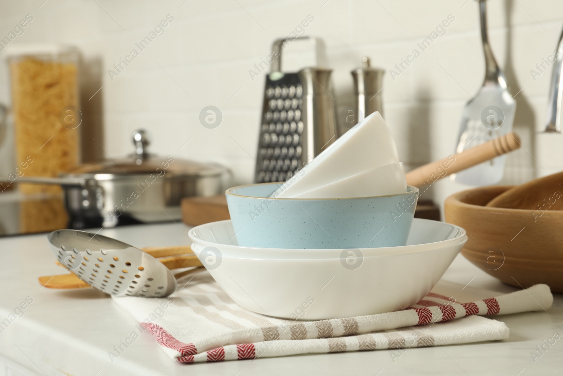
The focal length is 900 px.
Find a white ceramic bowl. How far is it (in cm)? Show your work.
Location: (328, 272)
Edges: (211, 274), (445, 270)
Apparent size = √((445 - 211)² + (274 - 270)²) = 234 px
Actual size ≈ 17.0 cm
Depth = focal length · actual size / apparent size = 900 · 17.0 / 234 = 65.4 cm
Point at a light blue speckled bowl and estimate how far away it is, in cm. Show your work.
Location: (318, 220)
Edges: (231, 216), (411, 221)
Apparent size = √((411 - 231)² + (221 - 216)²) = 180 px
Actual size ≈ 13.4 cm
Depth = focal length · actual size / apparent size = 900 · 13.4 / 180 = 67.0 cm
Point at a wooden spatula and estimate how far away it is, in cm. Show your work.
Location: (150, 250)
Edges: (41, 284), (194, 254)
Apparent size = √((194 - 41)² + (284 - 254)²) = 156 px
Actual size ≈ 14.2 cm
Depth = focal length · actual size / apparent size = 900 · 14.2 / 156 = 81.9 cm
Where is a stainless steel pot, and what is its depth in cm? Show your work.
Location: (134, 187)
Edges: (19, 182), (227, 177)
Apparent size = √((227 - 19)² + (182 - 177)²) = 208 px
Actual size ≈ 29.7 cm
Depth = focal length · actual size / apparent size = 900 · 29.7 / 208 = 128.5 cm
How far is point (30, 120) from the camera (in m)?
1.67
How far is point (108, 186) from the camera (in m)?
1.27
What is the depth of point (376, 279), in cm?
64.6
